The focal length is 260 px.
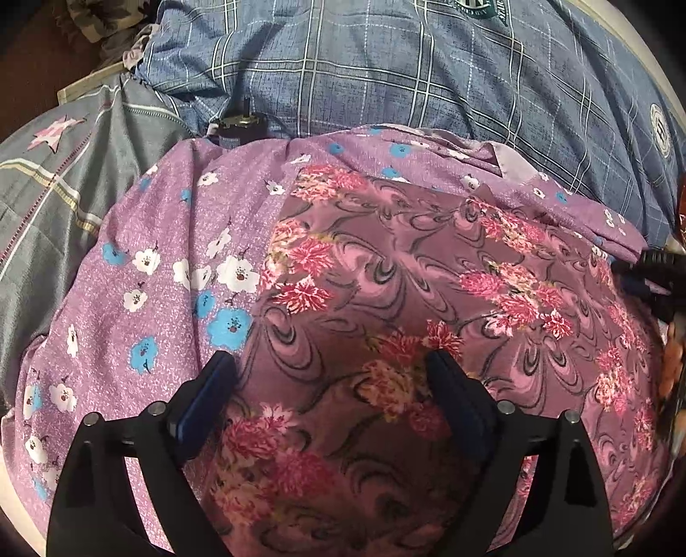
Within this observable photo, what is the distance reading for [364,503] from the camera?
0.067 meters

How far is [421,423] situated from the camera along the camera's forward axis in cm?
8.6

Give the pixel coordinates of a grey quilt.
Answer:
[56,180]

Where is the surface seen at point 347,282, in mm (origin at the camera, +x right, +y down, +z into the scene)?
(8, 1, 122)

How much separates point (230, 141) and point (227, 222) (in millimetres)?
190

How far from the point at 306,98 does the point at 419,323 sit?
0.315 m

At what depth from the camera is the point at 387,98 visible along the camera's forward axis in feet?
0.881

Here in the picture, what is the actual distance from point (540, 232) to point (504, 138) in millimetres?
187

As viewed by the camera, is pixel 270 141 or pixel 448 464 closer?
pixel 448 464

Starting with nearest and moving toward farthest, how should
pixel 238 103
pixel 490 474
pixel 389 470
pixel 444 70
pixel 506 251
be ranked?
pixel 490 474, pixel 389 470, pixel 506 251, pixel 444 70, pixel 238 103

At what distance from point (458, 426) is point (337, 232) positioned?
11.1 centimetres

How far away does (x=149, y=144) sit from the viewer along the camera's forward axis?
0.228m

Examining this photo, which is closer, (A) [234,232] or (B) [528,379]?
(B) [528,379]

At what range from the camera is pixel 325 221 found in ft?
0.482

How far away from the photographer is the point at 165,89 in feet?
0.837

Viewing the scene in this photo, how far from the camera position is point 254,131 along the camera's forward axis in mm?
297

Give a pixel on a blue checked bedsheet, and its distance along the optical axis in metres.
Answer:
[386, 64], 0.240 metres

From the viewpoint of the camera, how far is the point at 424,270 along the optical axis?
0.131 m

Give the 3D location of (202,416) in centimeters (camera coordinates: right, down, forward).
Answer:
(-4.2, 4.5, 7.1)
